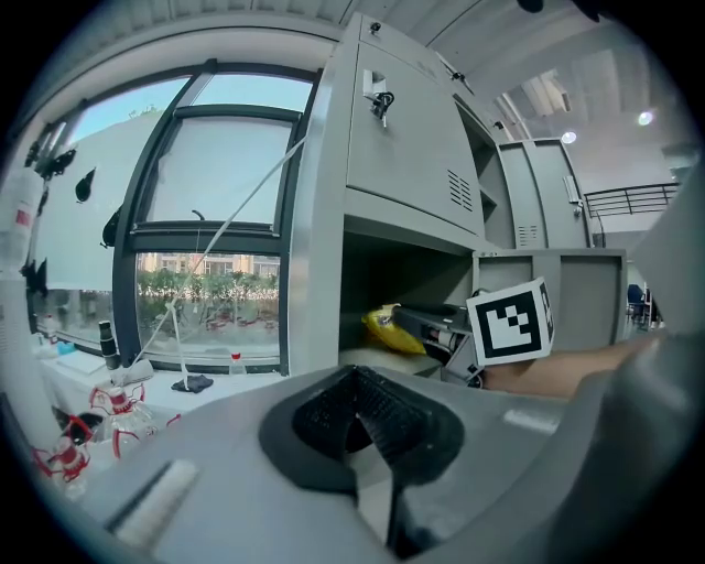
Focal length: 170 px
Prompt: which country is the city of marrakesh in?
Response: marrakesh is in morocco.

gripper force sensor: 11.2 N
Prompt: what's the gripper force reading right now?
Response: 11.2 N

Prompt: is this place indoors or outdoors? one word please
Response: indoors

Prompt: What's the straight distance from the yellow packet at [387, 329] over to pixel [314, 303]?
Response: 152 mm.

Prompt: Camera-to-yellow packet at [387, 329] range?
Response: 252 mm.

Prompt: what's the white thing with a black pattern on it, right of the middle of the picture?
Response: a square fiducial marker

Prompt: Pixel [404, 192] is how far from pixel [415, 285]?
Response: 269 mm.

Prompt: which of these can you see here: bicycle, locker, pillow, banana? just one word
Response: locker

